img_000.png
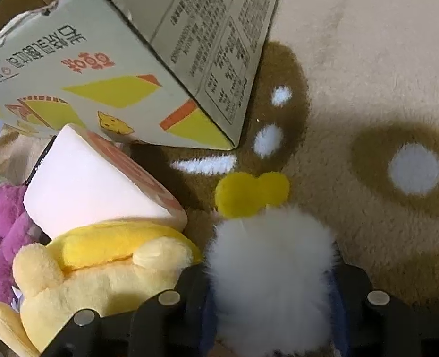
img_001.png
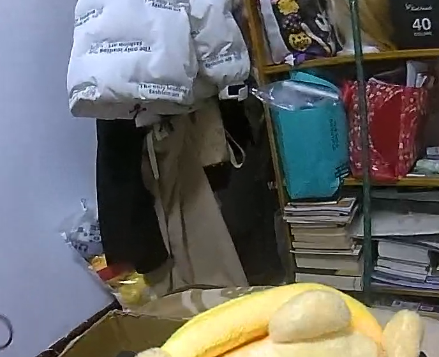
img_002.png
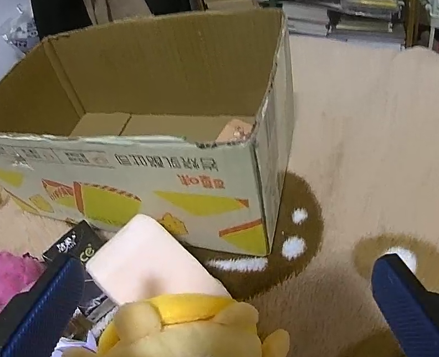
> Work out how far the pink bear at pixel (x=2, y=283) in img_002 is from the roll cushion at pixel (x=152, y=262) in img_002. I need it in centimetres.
11.9
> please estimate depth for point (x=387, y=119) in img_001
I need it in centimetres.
89.8
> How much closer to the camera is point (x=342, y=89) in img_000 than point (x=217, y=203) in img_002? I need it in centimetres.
5.0
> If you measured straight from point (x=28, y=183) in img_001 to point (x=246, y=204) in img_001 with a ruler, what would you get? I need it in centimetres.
69.2
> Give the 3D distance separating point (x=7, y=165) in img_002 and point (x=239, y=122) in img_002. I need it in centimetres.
20.3
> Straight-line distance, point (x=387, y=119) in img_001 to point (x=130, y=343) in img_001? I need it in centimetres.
80.1
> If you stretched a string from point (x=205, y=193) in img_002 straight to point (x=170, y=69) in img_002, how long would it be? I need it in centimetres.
16.0
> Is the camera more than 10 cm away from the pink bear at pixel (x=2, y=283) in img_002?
yep
